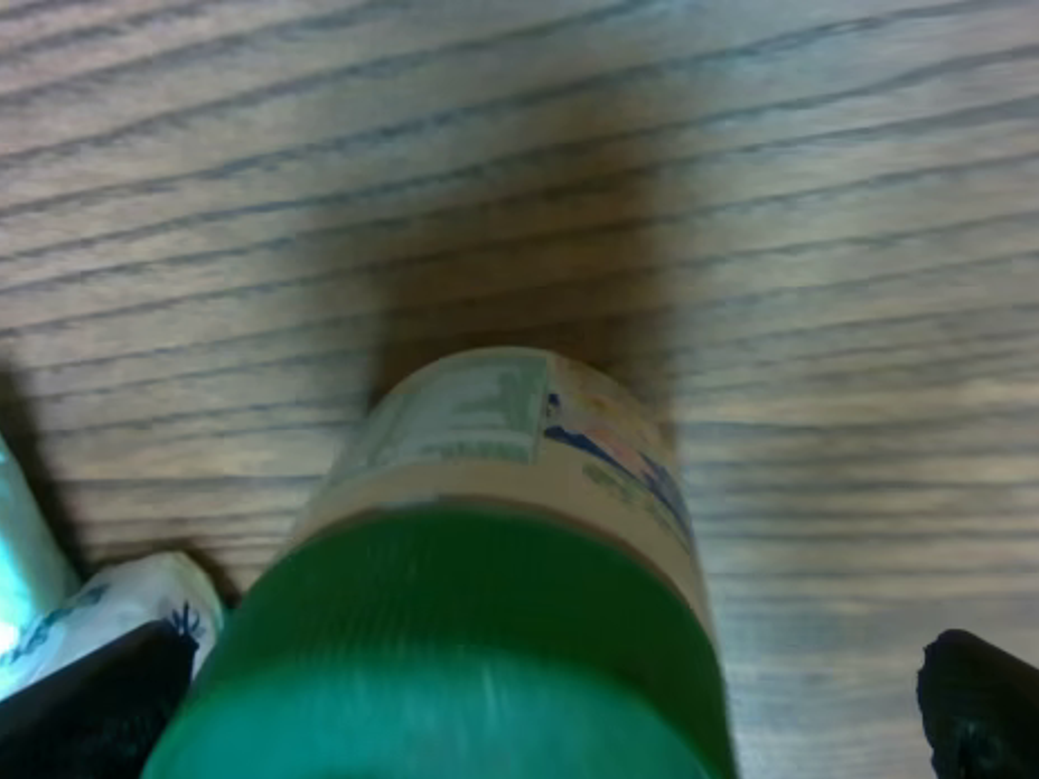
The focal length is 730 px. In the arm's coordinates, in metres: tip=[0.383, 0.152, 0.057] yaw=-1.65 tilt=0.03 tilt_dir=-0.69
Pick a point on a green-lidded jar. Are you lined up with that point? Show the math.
Green-lidded jar: at (464, 657)
Where the gripper would land: (571, 453)
Gap right in the picture ≈ -0.011 m
Gap up in the picture ≈ 0.021 m (measured in the arm's xy plane; from this camera angle, the point appears below the landing spot)
Picture right, in the arm's axes = (cos(yaw), sin(yaw)) = (cos(-1.65), sin(-1.65)) = (-0.079, -0.997)
Picture up, in the arm's axes = (-sin(yaw), cos(yaw)) = (0.997, -0.079)
Move = gap right × picture right + gap up × picture up = -0.011 × (-0.079, -0.997) + 0.021 × (0.997, -0.079) = (0.022, 0.009) m
Target = tip + move = (0.383, 0.152) + (0.022, 0.009) = (0.405, 0.161) m
Length of the move = √(0.022² + 0.009²) = 0.024 m
Lined up (within 0.02 m)? 0.024 ≥ 0.02, so no
